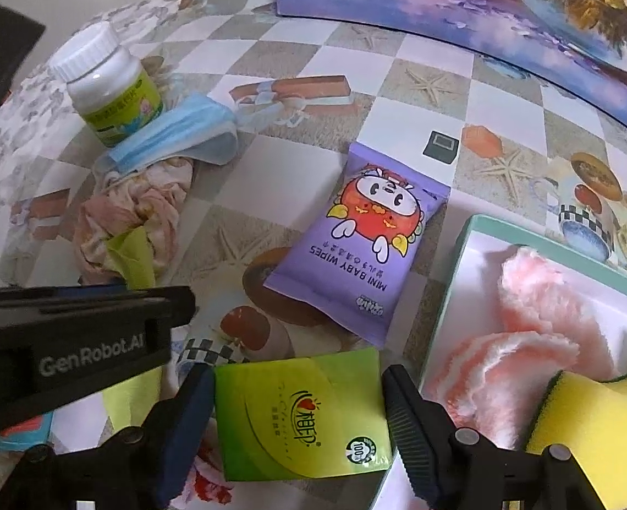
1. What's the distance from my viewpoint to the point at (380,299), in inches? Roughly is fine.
The point at (380,299) sits about 6 inches away.
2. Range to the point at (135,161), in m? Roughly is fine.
Somewhere near 0.19 metres.
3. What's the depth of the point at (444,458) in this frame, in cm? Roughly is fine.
About 7 centimetres from the camera.
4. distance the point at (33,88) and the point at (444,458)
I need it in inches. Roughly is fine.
Somewhere around 25 inches.
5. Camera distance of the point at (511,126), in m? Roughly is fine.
Around 0.21 metres.
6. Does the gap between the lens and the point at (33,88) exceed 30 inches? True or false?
False
